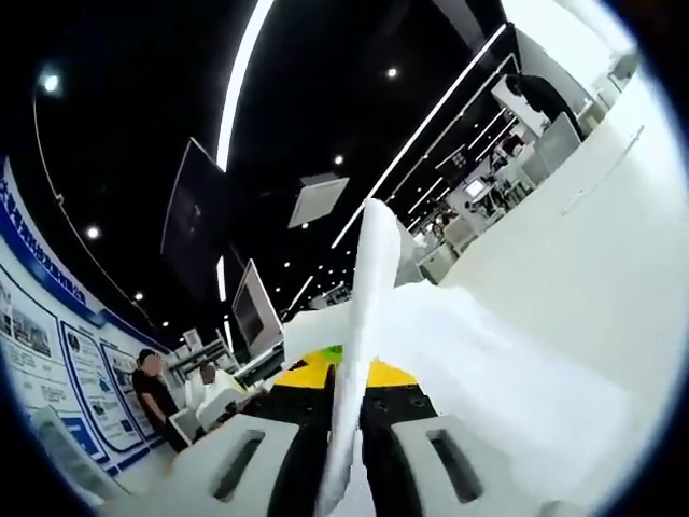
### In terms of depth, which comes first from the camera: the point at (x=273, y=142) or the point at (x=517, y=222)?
the point at (x=517, y=222)

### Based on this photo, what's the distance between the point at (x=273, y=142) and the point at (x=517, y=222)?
~273.0 cm

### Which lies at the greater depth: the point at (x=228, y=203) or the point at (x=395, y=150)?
the point at (x=395, y=150)

